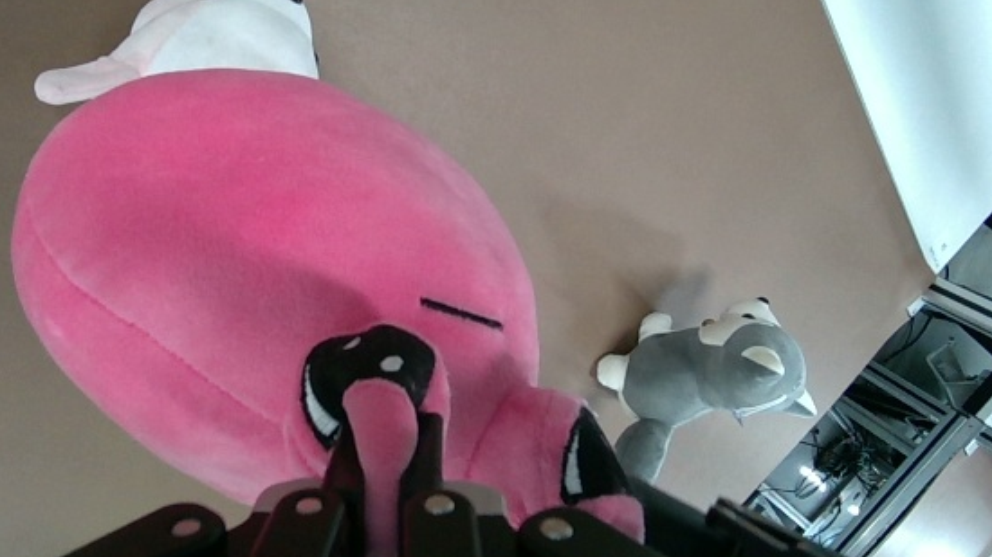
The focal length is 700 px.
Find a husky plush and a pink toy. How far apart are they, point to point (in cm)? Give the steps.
Husky plush: at (736, 363), depth: about 69.0 cm
Pink toy: at (258, 267), depth: about 19.5 cm
Gap across the image: about 37.2 cm
Depth gap = 69.0 - 19.5 = 49.5 cm
Straight-line distance = sqrt(gap across the image^2 + depth gap^2) = sqrt(37.2^2 + 49.5^2) = 61.9 cm
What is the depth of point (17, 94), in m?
0.43
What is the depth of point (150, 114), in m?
0.22
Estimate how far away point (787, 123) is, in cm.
77.5
